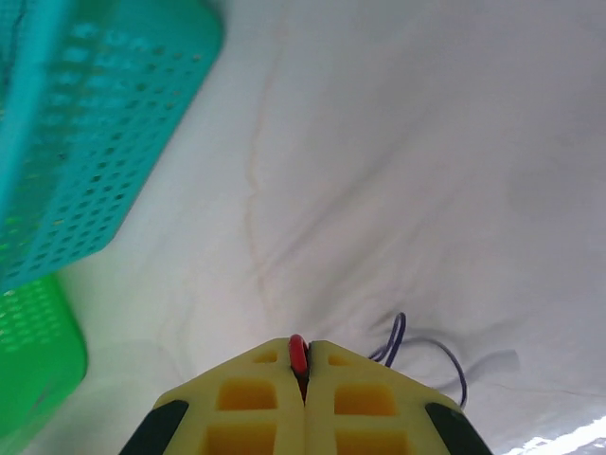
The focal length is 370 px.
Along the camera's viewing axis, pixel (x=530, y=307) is 14.2 centimetres out.
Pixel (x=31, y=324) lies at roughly 28.8 centimetres from the camera.
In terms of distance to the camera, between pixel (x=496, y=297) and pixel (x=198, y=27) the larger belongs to pixel (x=198, y=27).
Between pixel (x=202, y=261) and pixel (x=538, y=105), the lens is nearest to pixel (x=538, y=105).
